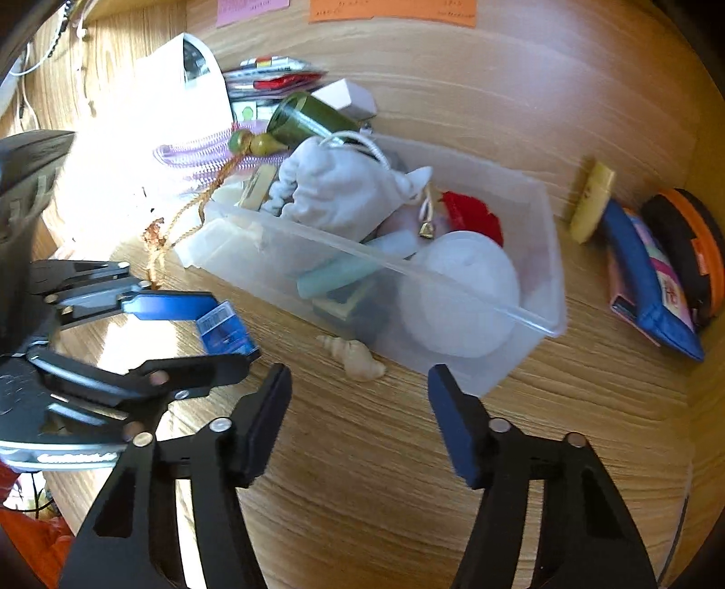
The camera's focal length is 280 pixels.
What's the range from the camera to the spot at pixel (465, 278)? About 12.9 centimetres.
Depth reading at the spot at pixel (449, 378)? 9.8 centimetres, roughly.
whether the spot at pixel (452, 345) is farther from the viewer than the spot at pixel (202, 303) No
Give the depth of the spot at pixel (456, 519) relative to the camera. Estimated at 9.4 centimetres.
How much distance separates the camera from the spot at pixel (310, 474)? The camera is 11.2 centimetres from the spot at pixel (310, 474).
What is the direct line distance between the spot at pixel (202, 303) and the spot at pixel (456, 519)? Straight line: 17.8 centimetres.
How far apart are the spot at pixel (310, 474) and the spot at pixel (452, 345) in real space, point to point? About 8.9 centimetres apart.
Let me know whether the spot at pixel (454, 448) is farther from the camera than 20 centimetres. No
